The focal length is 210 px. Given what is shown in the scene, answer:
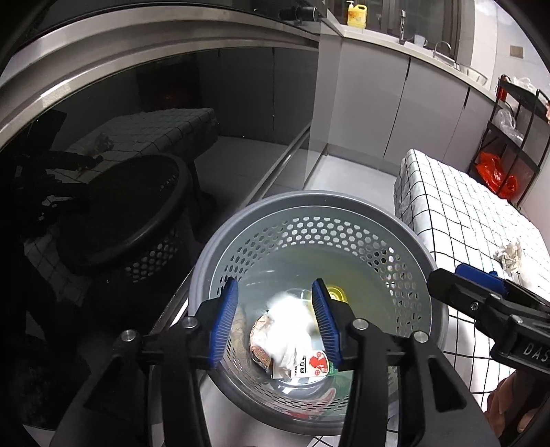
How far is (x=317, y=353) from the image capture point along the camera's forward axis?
320 mm

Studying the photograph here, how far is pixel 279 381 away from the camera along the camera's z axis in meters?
0.29

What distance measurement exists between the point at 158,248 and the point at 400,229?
0.29 metres

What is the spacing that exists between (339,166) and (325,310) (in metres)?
1.18

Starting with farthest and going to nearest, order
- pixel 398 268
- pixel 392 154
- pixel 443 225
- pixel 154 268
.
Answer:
pixel 392 154, pixel 443 225, pixel 398 268, pixel 154 268

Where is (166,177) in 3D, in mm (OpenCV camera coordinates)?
(-116, -56, 199)

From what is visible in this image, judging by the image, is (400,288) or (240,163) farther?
(240,163)

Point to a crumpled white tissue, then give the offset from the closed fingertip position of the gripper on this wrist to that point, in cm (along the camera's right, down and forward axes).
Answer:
(292, 319), offset (3.0, 12.2, 21.6)

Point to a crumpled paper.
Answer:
[508, 252]

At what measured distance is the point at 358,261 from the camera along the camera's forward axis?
0.983ft

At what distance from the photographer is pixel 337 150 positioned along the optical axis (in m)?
1.17

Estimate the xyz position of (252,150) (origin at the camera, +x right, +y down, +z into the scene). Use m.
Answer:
(-0.039, -0.132, 0.330)

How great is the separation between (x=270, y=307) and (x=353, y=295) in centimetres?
15.1

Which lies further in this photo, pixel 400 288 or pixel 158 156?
pixel 400 288

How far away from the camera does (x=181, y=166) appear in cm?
20.7

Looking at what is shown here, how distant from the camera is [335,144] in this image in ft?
3.75

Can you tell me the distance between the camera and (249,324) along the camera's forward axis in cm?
33.8

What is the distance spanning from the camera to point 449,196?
1.065 ft

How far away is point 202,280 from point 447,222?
37.4 cm
